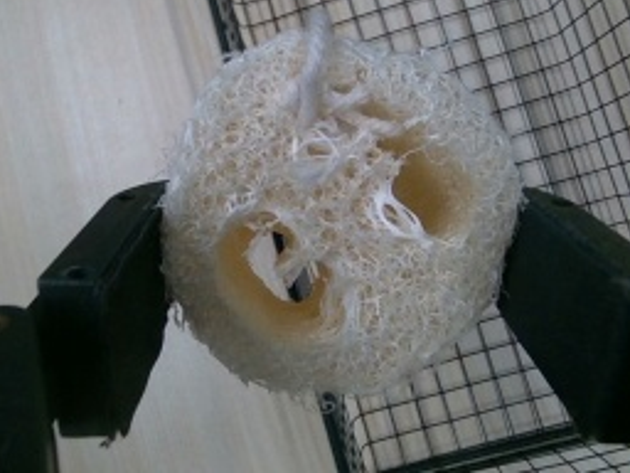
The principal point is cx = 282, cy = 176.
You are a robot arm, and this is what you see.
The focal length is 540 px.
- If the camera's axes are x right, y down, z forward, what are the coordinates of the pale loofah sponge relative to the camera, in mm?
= (8, 2, 73)
